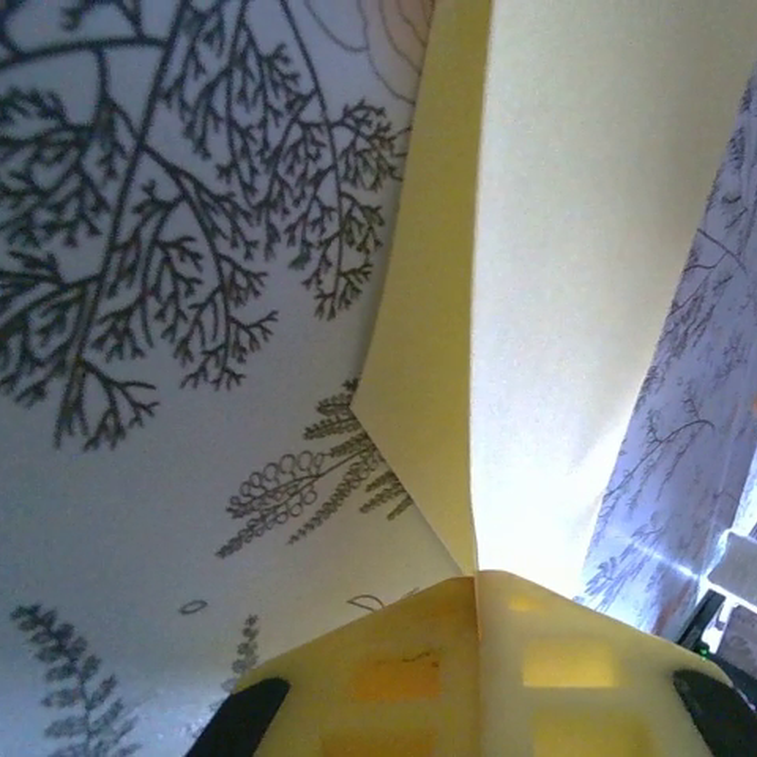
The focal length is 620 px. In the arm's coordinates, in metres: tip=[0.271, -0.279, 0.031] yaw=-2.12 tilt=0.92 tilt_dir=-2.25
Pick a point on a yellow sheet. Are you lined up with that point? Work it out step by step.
Yellow sheet: pixel (589, 237)
Where the gripper would land, going straight down: (405, 556)
Gap right in the picture ≈ 0.049 m
Gap up in the picture ≈ 0.041 m
Picture right, in the arm's axes = (cos(yaw), sin(yaw)) = (cos(-2.12), sin(-2.12)) = (-0.522, -0.853)
Picture up, in the arm's axes = (-sin(yaw), cos(yaw)) = (0.853, -0.522)
Move = gap right × picture right + gap up × picture up = 0.049 × (-0.522, -0.853) + 0.041 × (0.853, -0.522) = (0.009, -0.063) m
New position = tip + move = (0.271, -0.279) + (0.009, -0.063) = (0.280, -0.342) m
Length of the move = √(0.009² + (-0.063)²) = 0.064 m
Lined up (within 0.02 m)? 0.064 ≥ 0.02, so no
